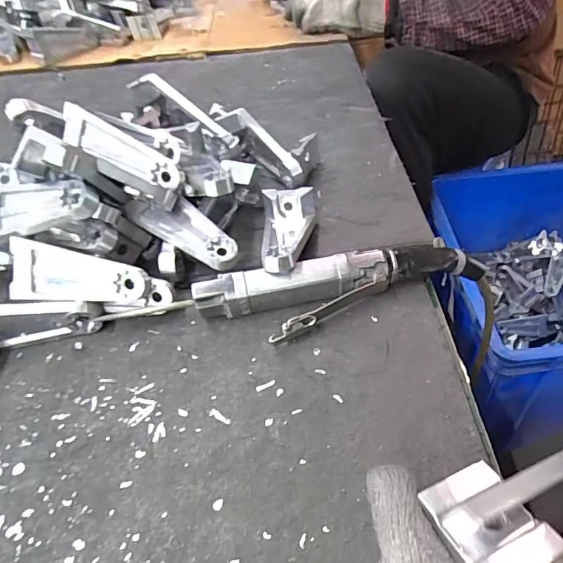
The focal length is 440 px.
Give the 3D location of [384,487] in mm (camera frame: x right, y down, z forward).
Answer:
(43, 87, 169)

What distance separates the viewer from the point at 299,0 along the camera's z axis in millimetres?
769

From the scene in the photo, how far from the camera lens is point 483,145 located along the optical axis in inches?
31.38

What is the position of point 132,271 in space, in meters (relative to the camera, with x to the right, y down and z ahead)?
(-0.103, -0.002, 0.344)

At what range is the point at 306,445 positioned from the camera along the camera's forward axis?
0.262 metres

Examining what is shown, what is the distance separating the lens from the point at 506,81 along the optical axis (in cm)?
73.6

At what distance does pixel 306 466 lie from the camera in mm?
252

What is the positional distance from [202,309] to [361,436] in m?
0.148

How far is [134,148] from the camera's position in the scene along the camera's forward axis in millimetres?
377

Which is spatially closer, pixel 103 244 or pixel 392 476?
pixel 392 476

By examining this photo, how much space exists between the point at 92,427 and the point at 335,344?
169 mm

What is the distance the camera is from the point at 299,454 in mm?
258

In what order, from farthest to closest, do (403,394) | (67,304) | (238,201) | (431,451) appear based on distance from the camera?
(238,201) → (67,304) → (403,394) → (431,451)

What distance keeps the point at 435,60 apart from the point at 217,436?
0.620 meters

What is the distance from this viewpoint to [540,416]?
1.883ft

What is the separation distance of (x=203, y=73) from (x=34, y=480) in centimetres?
59.4

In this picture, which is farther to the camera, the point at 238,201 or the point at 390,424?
the point at 238,201

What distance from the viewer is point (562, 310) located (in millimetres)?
800

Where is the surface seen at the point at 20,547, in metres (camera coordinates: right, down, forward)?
(-0.141, 0.149, 0.245)

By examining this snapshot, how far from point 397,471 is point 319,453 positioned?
0.311 feet

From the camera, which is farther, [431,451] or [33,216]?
[33,216]

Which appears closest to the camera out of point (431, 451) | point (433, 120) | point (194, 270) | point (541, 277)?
point (431, 451)

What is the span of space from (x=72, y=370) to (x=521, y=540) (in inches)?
12.06
